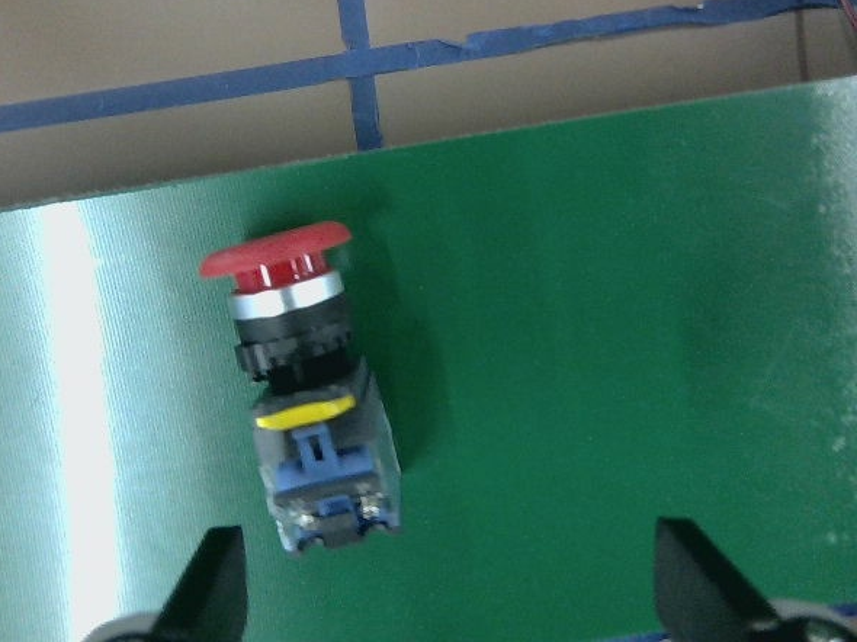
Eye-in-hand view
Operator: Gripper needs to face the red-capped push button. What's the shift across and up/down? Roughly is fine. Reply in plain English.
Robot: Just 4 centimetres left and 3 centimetres up.
